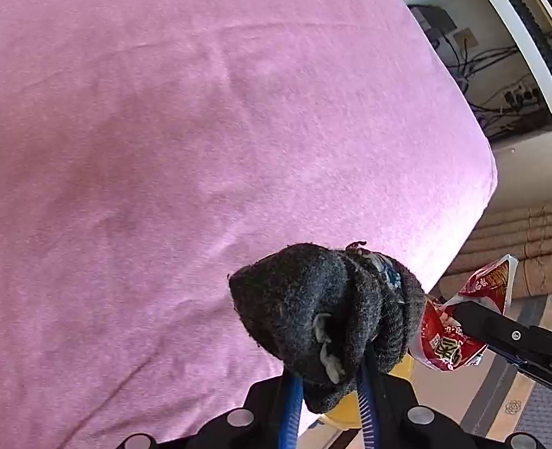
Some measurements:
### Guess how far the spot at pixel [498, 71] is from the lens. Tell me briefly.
108.9 centimeters or so.

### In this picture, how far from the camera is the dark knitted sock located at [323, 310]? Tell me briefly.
It's roughly 10.4 centimeters from the lens.

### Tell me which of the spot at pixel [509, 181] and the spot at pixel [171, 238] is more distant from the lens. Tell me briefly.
Looks like the spot at pixel [509, 181].

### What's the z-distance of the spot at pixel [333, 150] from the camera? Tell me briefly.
Approximately 33.3 centimeters.

